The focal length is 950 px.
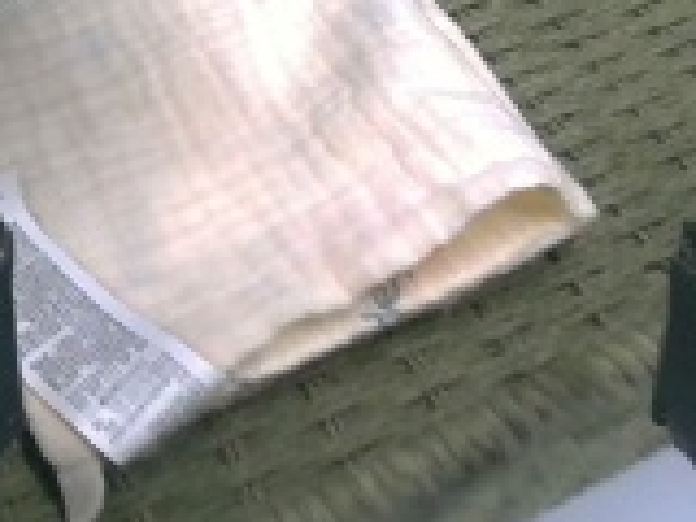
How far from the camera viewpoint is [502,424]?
0.139m

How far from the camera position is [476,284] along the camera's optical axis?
24.2 cm

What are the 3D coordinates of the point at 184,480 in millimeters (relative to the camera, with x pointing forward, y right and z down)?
(229, -40, 53)

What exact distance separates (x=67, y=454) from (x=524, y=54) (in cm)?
18.2

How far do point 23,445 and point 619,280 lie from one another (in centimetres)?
16.0

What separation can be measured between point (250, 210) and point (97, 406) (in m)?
0.064

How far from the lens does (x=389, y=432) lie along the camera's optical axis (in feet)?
0.780

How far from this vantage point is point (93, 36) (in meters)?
0.261

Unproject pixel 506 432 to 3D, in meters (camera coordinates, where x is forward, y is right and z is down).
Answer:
(0.139, 0.022, 0.024)

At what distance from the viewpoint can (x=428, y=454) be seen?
137 mm

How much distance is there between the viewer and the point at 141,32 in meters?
0.262

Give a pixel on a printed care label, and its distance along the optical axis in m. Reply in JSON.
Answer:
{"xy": [67, 328], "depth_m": 0.225}

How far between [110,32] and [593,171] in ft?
0.472

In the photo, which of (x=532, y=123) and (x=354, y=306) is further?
(x=532, y=123)

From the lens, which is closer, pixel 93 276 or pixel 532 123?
pixel 93 276

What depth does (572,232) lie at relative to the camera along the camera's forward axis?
244mm

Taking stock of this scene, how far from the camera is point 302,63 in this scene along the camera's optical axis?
26.3 centimetres
